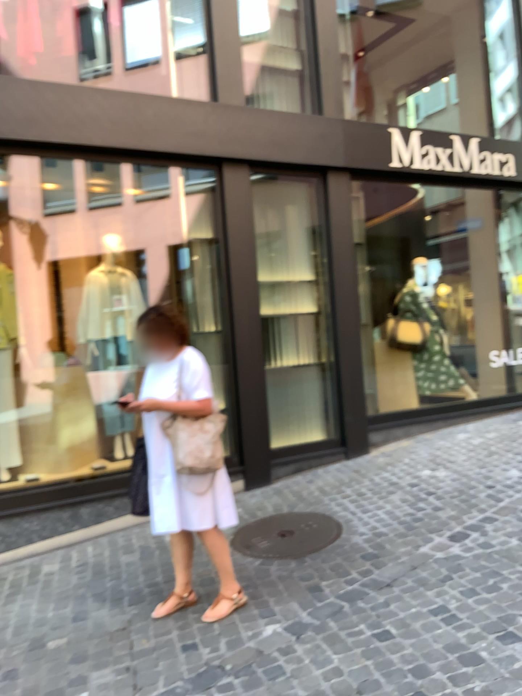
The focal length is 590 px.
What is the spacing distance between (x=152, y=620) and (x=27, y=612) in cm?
83

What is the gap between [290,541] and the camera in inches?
148

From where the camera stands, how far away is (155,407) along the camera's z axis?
9.62 feet

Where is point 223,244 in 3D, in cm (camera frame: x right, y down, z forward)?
(-33, -86, 499)

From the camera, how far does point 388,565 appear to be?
323cm

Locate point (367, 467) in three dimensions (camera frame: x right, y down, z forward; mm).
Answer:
(890, 1032, 4992)

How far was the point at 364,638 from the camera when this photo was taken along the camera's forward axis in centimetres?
256

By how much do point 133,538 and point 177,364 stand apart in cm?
177

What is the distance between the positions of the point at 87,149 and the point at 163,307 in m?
1.99

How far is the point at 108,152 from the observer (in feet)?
14.9

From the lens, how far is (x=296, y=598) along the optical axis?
3027 millimetres

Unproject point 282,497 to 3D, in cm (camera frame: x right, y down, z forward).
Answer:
(16, 118, 460)

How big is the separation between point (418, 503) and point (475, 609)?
4.85ft

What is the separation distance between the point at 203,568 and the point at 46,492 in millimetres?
1465

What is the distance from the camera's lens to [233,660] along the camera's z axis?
258 centimetres

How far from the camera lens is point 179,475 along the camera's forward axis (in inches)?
114

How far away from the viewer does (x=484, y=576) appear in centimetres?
291
